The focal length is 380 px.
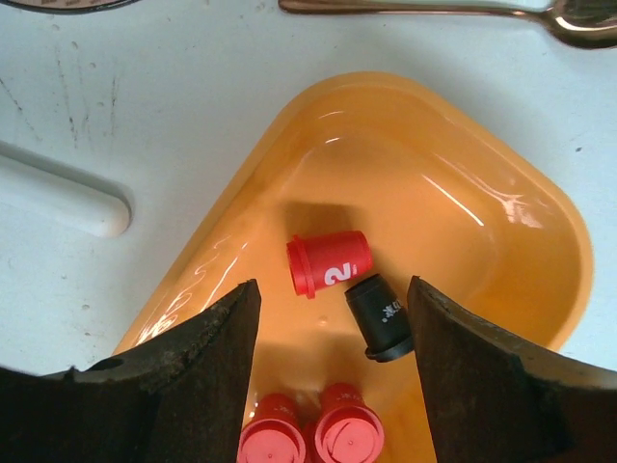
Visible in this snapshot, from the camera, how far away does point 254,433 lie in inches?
7.57

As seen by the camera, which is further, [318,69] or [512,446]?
[318,69]

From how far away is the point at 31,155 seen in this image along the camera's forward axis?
0.730 feet

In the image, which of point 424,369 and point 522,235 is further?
point 522,235

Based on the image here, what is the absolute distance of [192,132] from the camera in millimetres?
222

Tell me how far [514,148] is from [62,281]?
287 mm

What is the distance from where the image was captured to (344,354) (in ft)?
0.761

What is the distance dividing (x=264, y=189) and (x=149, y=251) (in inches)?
3.25

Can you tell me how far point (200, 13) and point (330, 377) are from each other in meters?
0.230

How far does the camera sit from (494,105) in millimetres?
223

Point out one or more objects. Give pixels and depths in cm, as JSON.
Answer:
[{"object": "glossy orange basket", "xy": [501, 193], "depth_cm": 18.7}]

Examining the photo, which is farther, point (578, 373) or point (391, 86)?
point (391, 86)

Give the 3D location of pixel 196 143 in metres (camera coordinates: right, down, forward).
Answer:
(-0.067, -0.053, 0.223)

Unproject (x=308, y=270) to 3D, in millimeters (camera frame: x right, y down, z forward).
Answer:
(-1, 19, 195)

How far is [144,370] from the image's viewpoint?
0.234ft

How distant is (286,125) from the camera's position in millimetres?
159

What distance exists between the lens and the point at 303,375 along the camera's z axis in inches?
9.20

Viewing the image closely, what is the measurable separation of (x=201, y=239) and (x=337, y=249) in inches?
2.84
